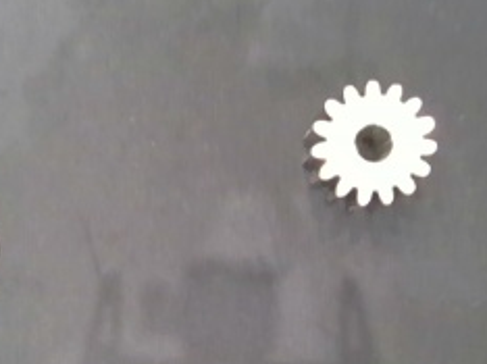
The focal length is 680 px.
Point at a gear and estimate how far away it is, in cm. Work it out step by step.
Position in the image: (371, 146)
Endpoints: (333, 192), (406, 101)
Span in the image = √((406 - 333)² + (192 - 101)²) = 117 px
Actual span ≈ 4.6 cm
Distance = focal length × actual span / span in the image = 680 × 4.6 / 117 = 26.7 cm
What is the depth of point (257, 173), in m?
0.304
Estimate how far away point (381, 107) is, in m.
0.271
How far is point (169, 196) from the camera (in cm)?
30.5
